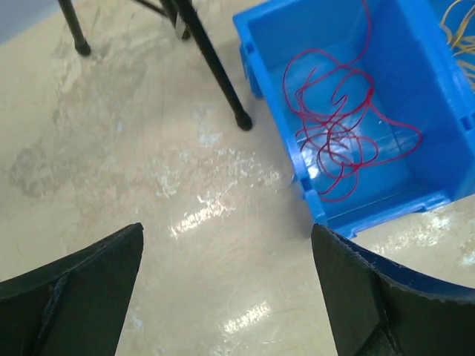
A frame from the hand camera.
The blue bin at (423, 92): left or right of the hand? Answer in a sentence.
To line up with the blue bin at (423, 92), the gripper must shift right.
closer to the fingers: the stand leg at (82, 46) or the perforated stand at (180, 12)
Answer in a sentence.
The fingertips lie closer to one of the stand leg at (82, 46) and the perforated stand at (180, 12): the perforated stand.
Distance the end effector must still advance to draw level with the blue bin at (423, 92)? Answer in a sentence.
Ignoring sideways offset, the blue bin at (423, 92) is ahead of the fingertips along the tool axis by 0.158 m.
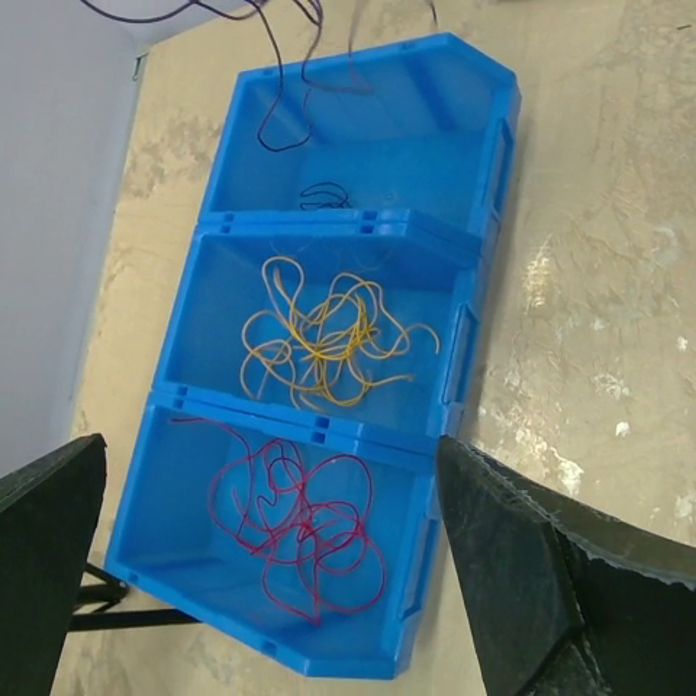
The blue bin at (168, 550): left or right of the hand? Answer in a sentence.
To line up with the blue bin at (168, 550), the gripper must shift left.
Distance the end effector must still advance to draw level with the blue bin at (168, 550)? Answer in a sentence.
Ignoring sideways offset, the blue bin at (168, 550) is ahead of the fingertips along the tool axis by 0.123 m.
